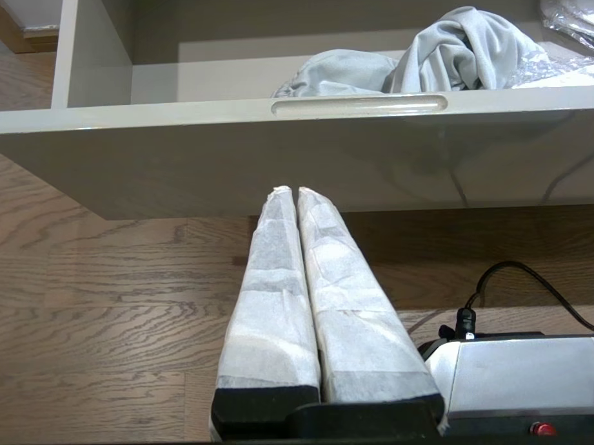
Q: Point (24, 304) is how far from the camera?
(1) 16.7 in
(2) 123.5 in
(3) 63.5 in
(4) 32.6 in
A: 4
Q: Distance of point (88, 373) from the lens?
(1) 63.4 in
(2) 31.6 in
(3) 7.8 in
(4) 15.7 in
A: 2
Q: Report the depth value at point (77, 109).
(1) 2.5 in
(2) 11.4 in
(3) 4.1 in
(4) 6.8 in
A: 2
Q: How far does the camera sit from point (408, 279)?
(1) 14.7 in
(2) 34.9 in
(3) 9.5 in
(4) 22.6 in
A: 2
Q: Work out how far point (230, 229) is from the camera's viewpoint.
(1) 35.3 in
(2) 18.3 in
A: 1
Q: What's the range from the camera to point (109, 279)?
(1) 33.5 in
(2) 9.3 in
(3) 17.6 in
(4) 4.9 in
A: 1
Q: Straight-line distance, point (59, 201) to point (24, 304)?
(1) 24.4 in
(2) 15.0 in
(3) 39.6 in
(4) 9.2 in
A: 4
